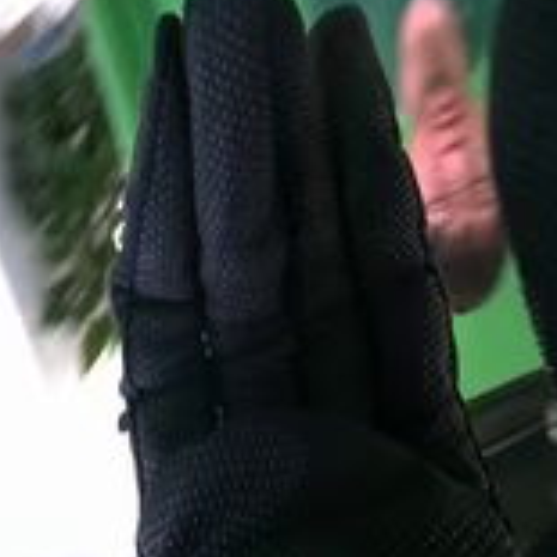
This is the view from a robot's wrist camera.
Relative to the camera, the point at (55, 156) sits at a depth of 3.14 m.
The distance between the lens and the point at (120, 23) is 1.45 m.
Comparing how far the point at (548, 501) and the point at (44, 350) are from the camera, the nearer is the point at (548, 501).
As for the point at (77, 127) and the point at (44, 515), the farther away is the point at (44, 515).
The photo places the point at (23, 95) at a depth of 3.08 m.
